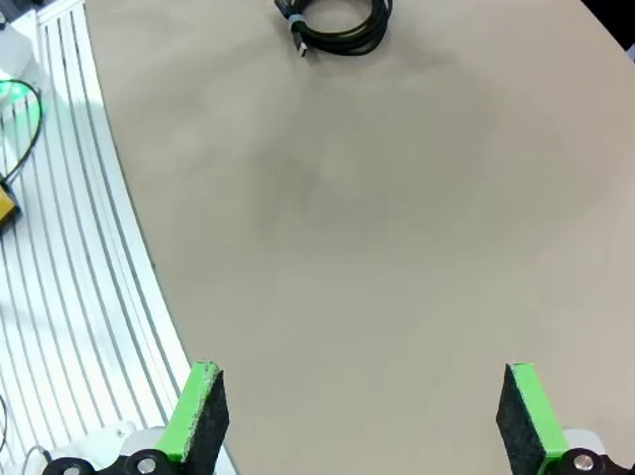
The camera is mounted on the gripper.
measured depth of the spot at pixel (x=292, y=59): 53 cm.
measured depth of the spot at pixel (x=315, y=97): 51 cm.
measured depth of the spot at pixel (x=536, y=241): 44 cm.
measured depth of the spot at pixel (x=60, y=222): 67 cm.
measured depth of the spot at pixel (x=51, y=41): 80 cm.
